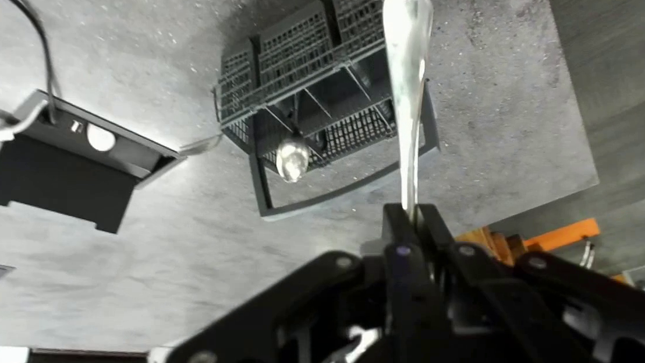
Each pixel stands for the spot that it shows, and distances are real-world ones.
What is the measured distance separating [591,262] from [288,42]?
6.28 m

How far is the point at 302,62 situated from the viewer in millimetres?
461

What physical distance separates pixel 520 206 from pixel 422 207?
107.4 cm

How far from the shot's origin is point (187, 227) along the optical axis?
3.104 ft

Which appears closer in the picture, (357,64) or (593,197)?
(357,64)

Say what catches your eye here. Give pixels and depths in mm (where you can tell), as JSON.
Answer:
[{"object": "silver spoon", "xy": [293, 159], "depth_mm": 500}, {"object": "grey cutlery box", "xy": [298, 43], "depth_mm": 474}, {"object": "silver fork", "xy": [408, 51]}]

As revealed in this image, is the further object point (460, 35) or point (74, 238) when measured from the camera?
point (74, 238)

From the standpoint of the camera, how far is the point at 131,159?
70.2 centimetres

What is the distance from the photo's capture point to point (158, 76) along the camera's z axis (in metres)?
0.55

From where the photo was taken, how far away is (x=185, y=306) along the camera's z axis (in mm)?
1439

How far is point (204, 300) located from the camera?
1404 mm

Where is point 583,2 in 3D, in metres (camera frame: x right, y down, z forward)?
(1.115, -0.767, 1.815)

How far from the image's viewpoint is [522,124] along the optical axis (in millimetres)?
782

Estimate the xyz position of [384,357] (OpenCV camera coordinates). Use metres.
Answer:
(0.013, 0.036, 0.087)

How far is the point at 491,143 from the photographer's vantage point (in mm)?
823

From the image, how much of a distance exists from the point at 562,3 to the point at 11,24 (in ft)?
6.54

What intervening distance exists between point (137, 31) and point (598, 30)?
2.17 m

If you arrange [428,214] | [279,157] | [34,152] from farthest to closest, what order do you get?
[34,152] > [279,157] > [428,214]
